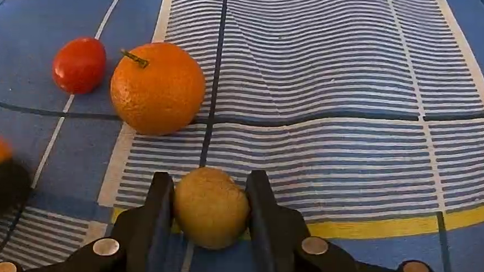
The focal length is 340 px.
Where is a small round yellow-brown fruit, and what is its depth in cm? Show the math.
Location: (211, 208)
Edges: (184, 233), (234, 183)
Span in the image = √((234 - 184)² + (233 - 183)²) = 71 px
Real span ≈ 2.3 cm
Distance from the camera = focal length × real span / span in the image = 340 × 2.3 / 71 = 11.0 cm
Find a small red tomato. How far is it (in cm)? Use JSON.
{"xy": [79, 65], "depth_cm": 15.8}
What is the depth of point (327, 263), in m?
0.070
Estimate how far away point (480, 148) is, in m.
0.107
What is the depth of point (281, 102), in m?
0.142
